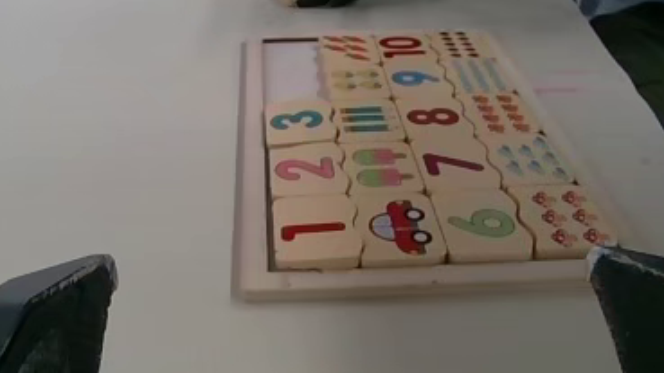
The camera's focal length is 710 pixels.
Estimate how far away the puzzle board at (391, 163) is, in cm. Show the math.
Physical size ≈ 13.1 cm
Edge pixels: (238, 169), (574, 156)
Size in pixels = √((574 - 238)² + (169 - 156)²) = 336 px
Depth = focal length · physical size / size in pixels = 710 · 13.1 / 336 = 27.7 cm
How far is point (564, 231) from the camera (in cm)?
23.2
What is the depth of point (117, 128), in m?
0.298
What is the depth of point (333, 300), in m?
0.214
